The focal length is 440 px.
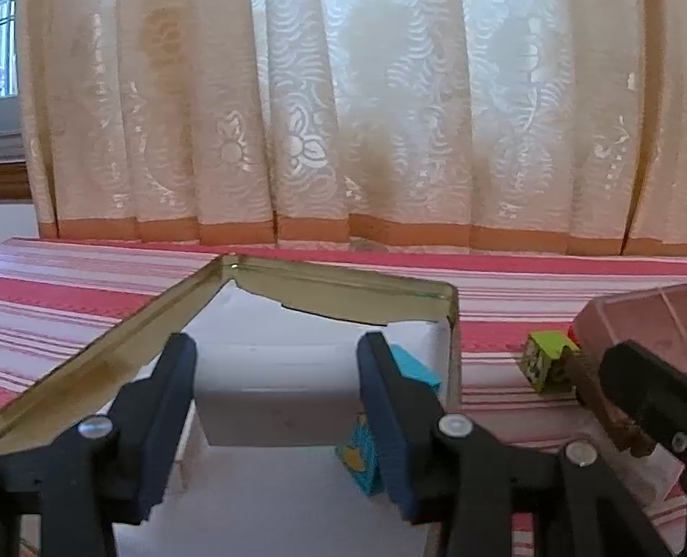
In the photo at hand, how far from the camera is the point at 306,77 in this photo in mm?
429

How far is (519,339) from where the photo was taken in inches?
14.06

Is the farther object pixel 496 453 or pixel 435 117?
pixel 435 117

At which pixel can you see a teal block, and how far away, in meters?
(363, 463), 0.199 meters

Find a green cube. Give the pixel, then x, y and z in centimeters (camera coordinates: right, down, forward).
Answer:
[545, 363], at (14.4, 6.2, 28.1)

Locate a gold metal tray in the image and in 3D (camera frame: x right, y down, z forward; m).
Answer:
(88, 374), at (-0.141, 0.058, 0.212)

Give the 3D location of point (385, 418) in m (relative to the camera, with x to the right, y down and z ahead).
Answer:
(0.010, 0.031, 0.093)

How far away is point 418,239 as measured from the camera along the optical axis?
1.761 ft

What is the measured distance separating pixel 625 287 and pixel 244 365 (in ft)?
1.690

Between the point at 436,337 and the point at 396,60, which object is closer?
the point at 436,337

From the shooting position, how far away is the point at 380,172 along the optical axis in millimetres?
511

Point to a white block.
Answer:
[281, 413]

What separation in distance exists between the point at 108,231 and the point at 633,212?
2.464ft

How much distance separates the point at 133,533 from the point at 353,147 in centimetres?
45.6

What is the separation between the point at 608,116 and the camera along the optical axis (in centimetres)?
48.3

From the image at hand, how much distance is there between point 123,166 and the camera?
47.3 centimetres

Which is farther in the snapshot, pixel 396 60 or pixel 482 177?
pixel 482 177

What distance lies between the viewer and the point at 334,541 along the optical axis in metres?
0.172

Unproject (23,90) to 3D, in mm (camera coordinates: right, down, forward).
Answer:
(-404, -236, 409)

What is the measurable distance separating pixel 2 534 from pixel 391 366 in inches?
3.66

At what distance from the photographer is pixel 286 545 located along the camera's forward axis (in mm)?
168
